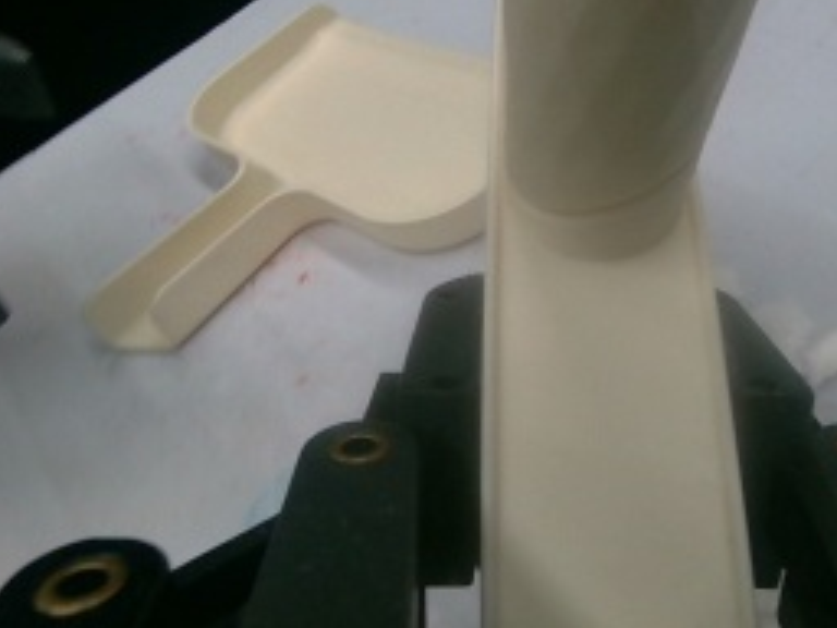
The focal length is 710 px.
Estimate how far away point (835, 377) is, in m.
0.182
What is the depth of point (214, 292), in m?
0.252
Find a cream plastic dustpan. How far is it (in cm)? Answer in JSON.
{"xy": [344, 112], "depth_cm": 31.4}
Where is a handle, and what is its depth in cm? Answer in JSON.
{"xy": [152, 305], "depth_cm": 23.8}
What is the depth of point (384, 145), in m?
0.291
